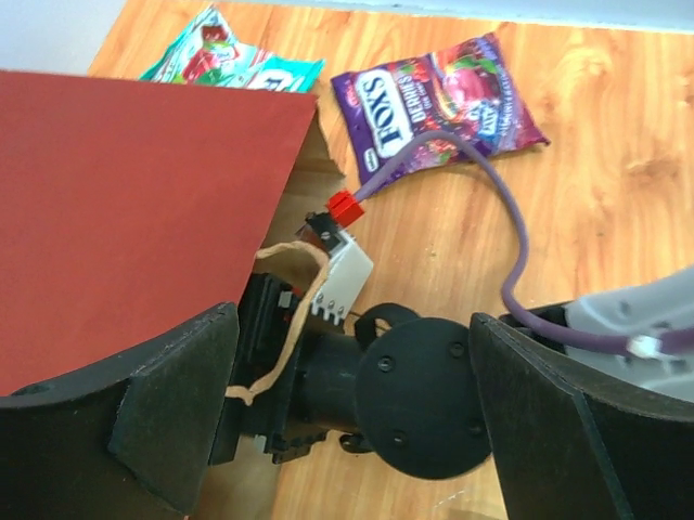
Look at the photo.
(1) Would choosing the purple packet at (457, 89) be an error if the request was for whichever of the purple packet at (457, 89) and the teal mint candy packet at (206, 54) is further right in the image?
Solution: no
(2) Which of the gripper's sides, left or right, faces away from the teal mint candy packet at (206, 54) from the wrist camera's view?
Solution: right
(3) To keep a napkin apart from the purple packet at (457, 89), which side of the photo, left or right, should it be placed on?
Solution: left
